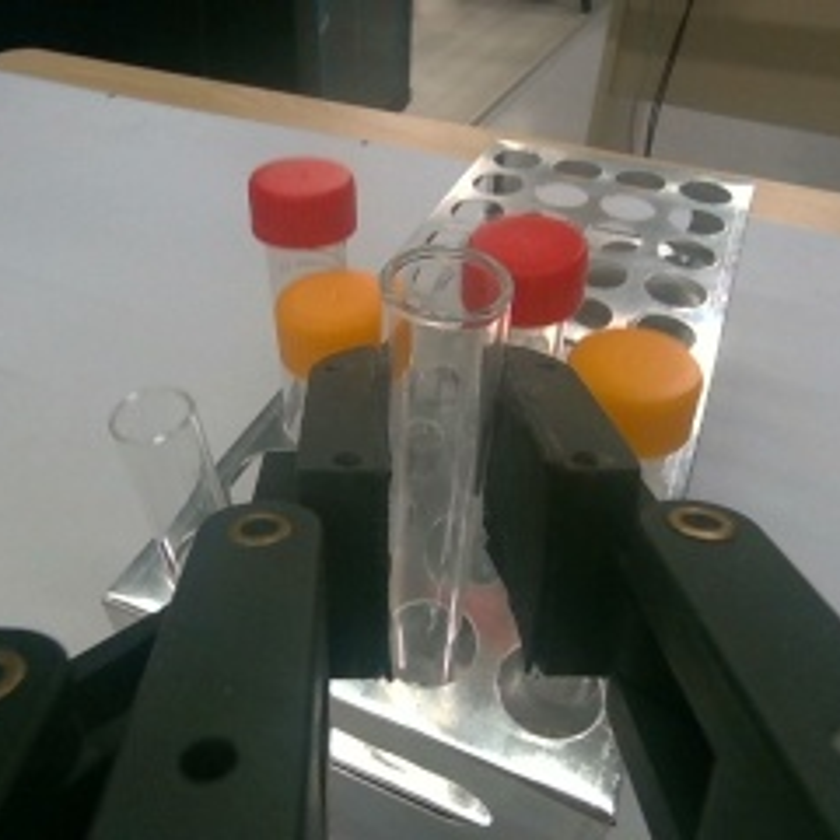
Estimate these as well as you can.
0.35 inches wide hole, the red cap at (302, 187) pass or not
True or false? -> False
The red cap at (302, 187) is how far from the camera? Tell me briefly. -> I'd say 5.7 inches.
